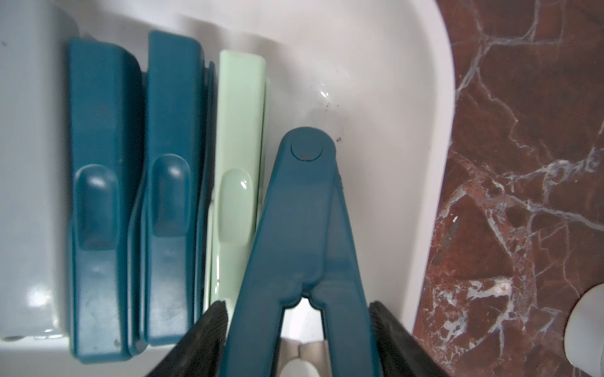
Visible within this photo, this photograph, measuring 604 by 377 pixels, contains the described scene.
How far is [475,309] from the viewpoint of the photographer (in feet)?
0.631

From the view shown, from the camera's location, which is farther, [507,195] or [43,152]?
[507,195]

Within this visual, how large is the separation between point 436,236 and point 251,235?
0.155 metres

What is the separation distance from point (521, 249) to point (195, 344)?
10.71 inches

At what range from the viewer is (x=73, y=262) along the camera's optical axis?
0.308 ft

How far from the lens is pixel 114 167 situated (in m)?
0.093

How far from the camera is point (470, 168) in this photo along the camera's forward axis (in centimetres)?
17.3

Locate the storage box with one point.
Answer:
[392, 82]

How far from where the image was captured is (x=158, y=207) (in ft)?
0.318

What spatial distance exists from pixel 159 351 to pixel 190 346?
101 millimetres

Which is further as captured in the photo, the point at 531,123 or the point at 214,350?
the point at 531,123

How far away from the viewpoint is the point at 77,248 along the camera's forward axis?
3.66 inches

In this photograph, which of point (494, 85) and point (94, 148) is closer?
point (94, 148)

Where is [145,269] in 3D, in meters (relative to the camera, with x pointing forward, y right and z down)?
(0.100, -0.070, 0.035)

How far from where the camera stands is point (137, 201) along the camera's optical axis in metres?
0.100

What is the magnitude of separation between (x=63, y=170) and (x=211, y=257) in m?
0.071

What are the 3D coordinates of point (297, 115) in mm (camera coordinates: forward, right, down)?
(125, 1, -41)

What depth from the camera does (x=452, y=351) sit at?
0.193 metres
